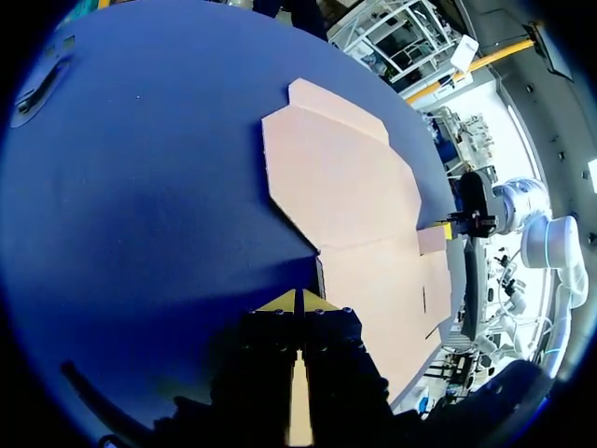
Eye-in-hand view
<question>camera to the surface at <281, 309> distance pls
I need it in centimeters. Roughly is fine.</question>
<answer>Around 8 centimeters.</answer>
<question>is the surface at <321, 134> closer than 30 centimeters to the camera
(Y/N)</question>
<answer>Y.</answer>
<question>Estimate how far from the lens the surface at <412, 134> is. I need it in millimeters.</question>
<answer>Roughly 395 millimeters.</answer>
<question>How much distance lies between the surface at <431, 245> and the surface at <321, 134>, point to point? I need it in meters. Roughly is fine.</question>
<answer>Roughly 0.21 meters.</answer>
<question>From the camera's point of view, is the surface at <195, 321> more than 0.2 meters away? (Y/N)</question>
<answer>N.</answer>
